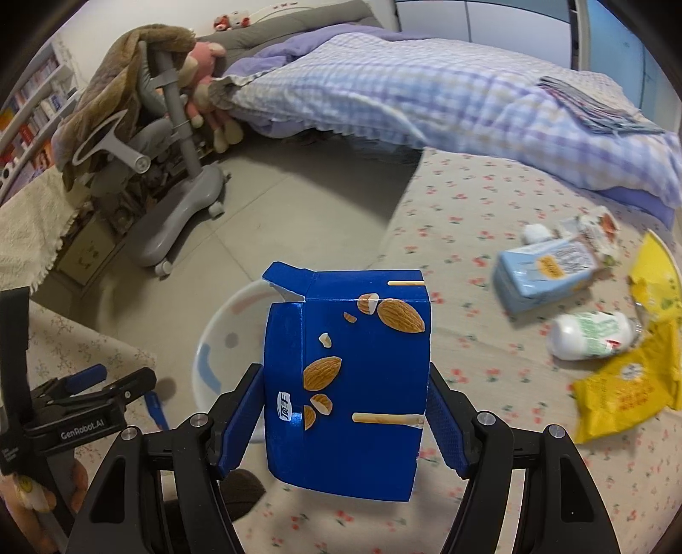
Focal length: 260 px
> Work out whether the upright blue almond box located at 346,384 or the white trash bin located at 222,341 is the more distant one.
The white trash bin
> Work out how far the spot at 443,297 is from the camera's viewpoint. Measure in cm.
Approx. 22.8 cm
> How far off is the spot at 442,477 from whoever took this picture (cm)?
Approx. 15.0 cm
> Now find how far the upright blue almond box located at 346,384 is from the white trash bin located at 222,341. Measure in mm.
Approx. 266 mm
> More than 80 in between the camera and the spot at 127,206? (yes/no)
No
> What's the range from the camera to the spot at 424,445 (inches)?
Approx. 6.6 in
